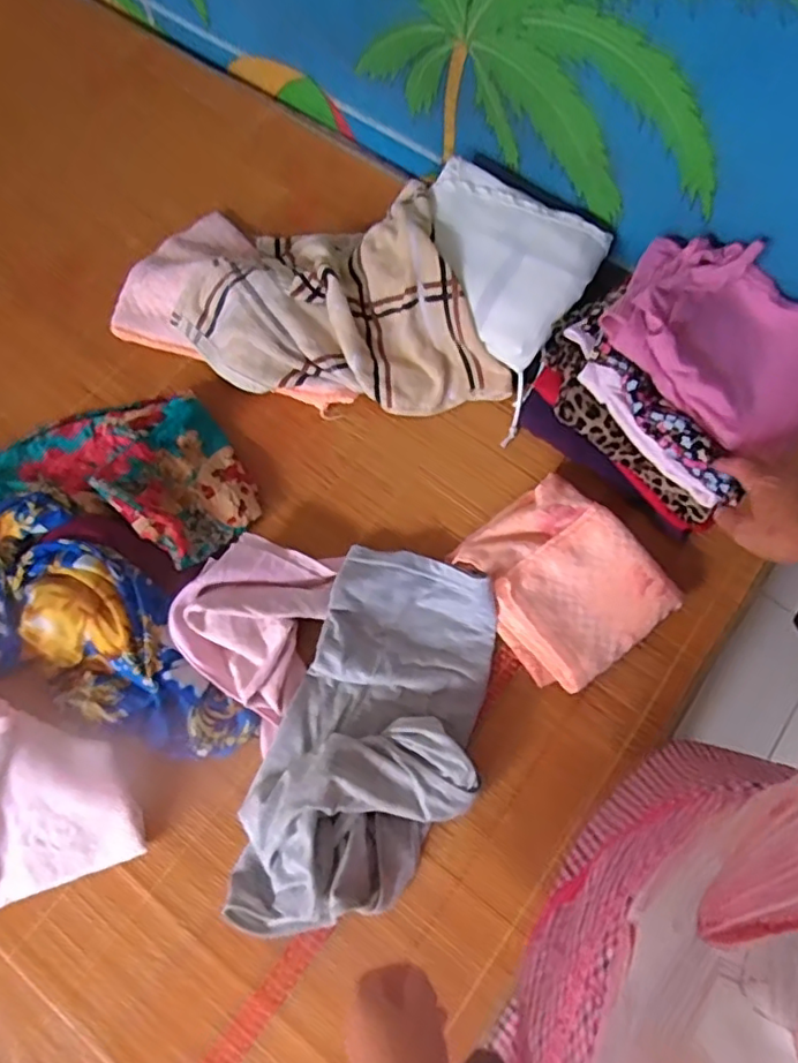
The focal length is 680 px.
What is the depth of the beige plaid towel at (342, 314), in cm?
78.5
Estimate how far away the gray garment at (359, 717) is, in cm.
64.1
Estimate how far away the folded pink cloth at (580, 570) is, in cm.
70.5
